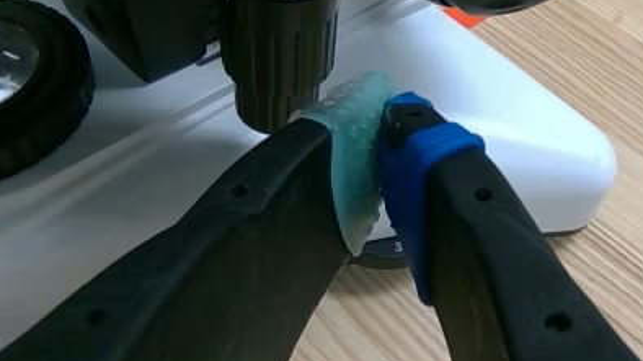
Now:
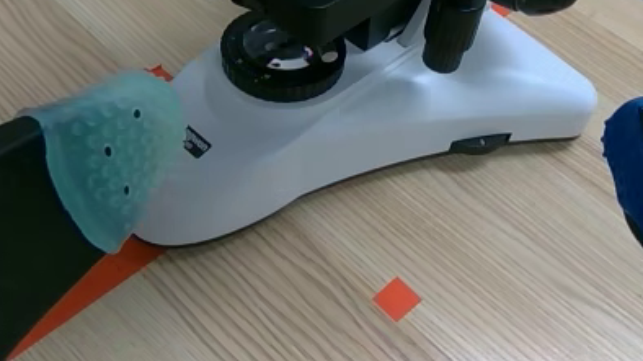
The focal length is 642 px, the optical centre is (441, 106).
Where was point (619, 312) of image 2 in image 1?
out of view
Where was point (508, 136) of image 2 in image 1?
hidden
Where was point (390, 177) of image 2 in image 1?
hidden
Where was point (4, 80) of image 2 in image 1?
out of view
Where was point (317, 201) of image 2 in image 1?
out of view
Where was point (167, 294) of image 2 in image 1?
out of view
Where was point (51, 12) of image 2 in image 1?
out of view
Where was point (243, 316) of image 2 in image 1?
out of view
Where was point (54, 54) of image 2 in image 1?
out of view
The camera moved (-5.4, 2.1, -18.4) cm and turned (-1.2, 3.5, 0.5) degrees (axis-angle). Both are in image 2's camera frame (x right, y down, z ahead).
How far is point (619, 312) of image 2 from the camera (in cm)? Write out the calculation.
Same point in image 1: out of view, so can't triangulate
Estimated depth ≈ 36.2 cm
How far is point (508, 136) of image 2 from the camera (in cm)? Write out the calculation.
Same point in image 1: hidden, so can't triangulate
Estimated depth ≈ 41.4 cm
